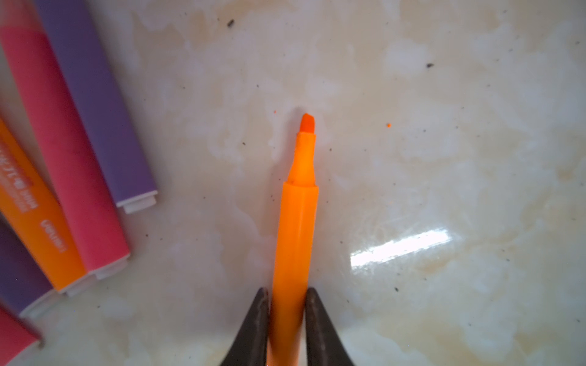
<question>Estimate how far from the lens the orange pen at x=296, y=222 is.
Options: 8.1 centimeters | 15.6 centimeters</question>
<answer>8.1 centimeters</answer>
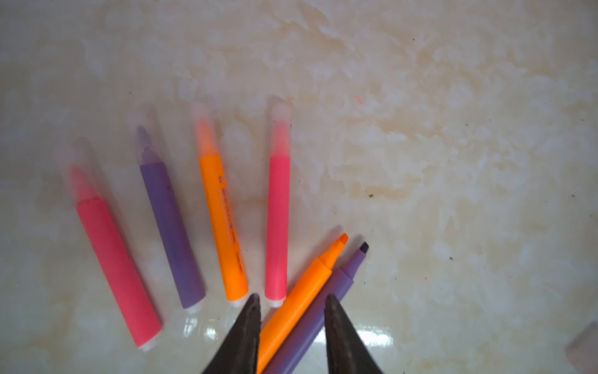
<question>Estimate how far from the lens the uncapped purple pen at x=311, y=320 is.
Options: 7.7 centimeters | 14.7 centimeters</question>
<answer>14.7 centimeters</answer>
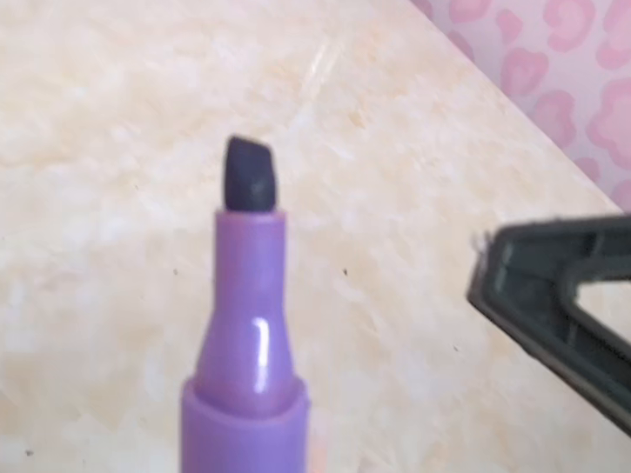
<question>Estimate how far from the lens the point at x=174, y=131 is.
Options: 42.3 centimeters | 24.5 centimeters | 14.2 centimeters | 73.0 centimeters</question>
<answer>42.3 centimeters</answer>
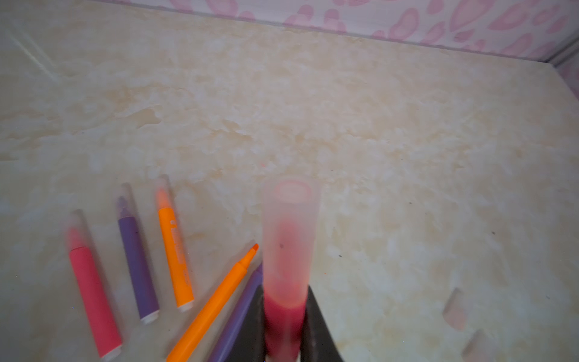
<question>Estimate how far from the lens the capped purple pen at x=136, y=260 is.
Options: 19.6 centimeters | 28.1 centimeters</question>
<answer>19.6 centimeters</answer>
